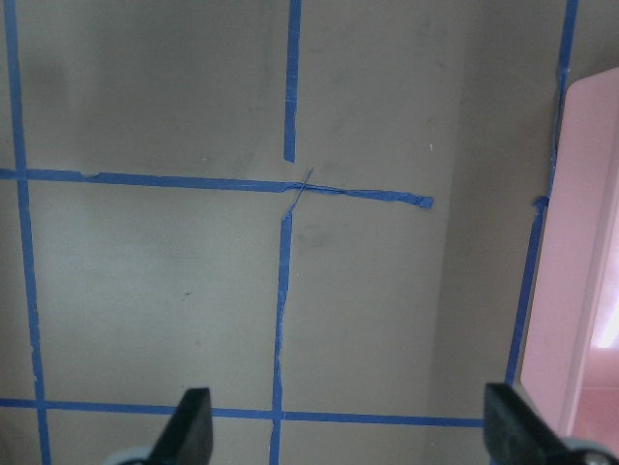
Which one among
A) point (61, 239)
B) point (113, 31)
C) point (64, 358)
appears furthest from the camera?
point (64, 358)

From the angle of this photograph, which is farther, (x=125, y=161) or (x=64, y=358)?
(x=64, y=358)

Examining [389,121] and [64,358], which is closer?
[389,121]

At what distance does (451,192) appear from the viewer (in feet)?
1.357

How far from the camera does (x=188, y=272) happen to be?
42.9 cm

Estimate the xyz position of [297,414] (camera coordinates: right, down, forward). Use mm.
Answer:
(-14, 186, 464)

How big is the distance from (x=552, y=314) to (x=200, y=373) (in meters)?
0.336

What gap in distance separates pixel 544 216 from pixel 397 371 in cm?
20.5

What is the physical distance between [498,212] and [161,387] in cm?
37.3

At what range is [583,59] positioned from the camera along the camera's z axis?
0.388 meters

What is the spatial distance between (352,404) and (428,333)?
10.8 cm

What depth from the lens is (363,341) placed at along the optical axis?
1.464 ft

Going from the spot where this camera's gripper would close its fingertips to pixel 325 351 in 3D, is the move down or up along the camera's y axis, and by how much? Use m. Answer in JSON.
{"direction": "down", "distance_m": 0.059}

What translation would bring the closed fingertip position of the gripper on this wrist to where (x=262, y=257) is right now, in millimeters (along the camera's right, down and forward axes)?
(-58, -36, 265)

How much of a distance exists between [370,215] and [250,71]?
0.167m

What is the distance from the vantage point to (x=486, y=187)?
413 millimetres

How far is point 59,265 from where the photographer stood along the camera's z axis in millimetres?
426

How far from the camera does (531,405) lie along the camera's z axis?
0.463 m

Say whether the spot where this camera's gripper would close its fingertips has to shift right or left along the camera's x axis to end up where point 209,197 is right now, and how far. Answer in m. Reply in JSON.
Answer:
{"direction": "left", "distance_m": 0.105}

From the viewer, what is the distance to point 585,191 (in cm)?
35.5

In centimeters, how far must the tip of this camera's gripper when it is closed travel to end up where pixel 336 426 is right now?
33.9

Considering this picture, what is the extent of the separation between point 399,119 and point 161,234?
243 mm

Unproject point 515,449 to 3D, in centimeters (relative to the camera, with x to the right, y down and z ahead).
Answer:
(5.6, 5.9, 12.2)

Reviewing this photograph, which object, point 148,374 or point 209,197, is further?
point 148,374

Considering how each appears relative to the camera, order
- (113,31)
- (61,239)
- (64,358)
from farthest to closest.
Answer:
(64,358)
(61,239)
(113,31)

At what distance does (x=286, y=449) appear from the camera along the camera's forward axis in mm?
473

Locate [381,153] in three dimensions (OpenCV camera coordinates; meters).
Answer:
(0.064, -0.073, 0.405)
